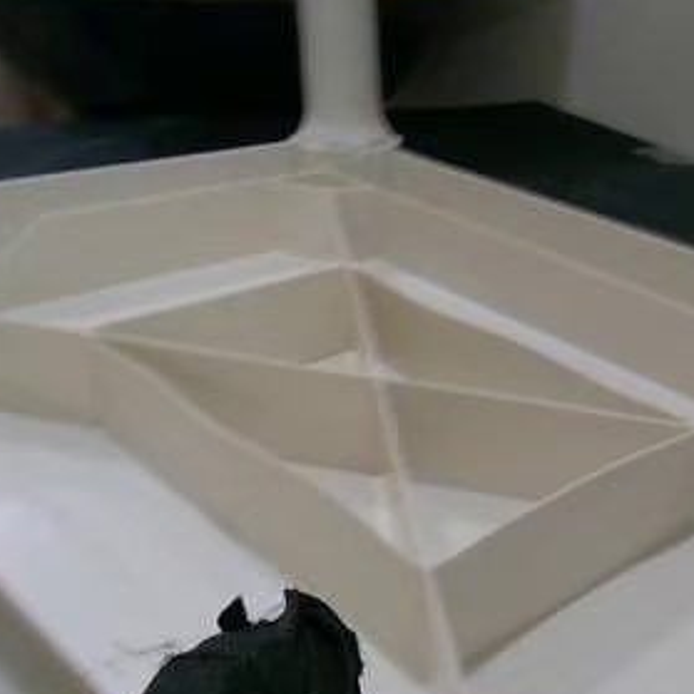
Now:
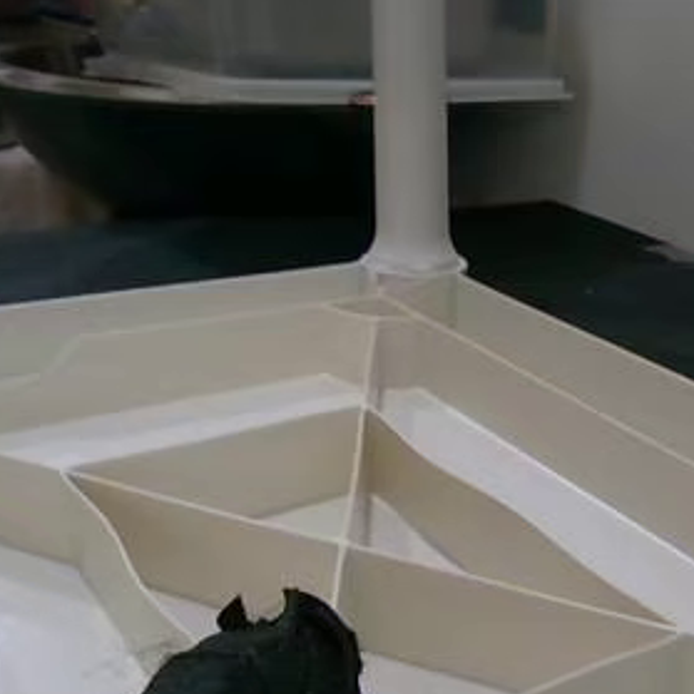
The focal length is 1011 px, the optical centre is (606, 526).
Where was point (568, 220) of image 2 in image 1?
[551, 120]
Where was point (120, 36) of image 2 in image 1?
out of view
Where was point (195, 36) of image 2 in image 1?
out of view
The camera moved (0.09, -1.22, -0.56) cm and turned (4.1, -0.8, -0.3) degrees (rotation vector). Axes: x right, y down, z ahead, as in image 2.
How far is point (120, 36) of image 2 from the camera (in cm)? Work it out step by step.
Same point in image 1: out of view, so can't triangulate
Depth by eye ≈ 71.2 cm
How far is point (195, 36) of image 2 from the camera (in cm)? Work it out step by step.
Same point in image 1: out of view, so can't triangulate
Depth by eye ≈ 62.2 cm
